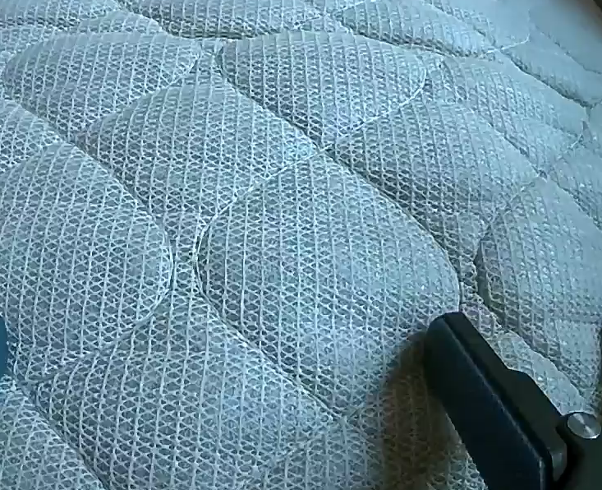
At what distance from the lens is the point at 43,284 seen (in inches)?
4.29

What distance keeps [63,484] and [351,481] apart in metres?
0.06

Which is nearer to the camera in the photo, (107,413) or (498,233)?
(107,413)

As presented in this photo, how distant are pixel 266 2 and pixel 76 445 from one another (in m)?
0.15

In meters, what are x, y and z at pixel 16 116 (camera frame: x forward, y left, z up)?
(0.131, 0.085, 0.038)

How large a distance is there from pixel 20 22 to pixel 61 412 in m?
0.14

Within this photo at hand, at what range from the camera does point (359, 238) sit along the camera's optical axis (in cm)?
12.7

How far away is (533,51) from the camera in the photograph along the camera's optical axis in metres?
0.19

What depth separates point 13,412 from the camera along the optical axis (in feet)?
0.31

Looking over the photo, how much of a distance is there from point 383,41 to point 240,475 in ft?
0.47

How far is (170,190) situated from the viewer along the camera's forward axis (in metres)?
0.12

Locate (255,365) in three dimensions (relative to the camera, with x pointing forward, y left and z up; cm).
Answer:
(10.8, 0.9, -2.6)

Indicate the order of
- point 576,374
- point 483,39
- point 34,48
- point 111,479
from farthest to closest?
point 483,39, point 34,48, point 576,374, point 111,479

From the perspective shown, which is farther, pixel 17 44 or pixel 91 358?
pixel 17 44

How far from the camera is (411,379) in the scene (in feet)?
0.37

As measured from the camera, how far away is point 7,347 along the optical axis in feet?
0.33

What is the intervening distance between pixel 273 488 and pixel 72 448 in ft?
0.14

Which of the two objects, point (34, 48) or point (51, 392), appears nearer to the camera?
point (51, 392)

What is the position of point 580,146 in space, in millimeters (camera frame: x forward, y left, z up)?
(167, -106, 32)

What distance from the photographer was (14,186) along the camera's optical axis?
4.74 inches

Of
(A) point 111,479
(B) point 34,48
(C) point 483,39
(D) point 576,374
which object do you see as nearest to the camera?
(A) point 111,479

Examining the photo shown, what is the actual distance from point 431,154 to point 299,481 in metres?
0.10

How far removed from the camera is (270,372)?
10.8cm
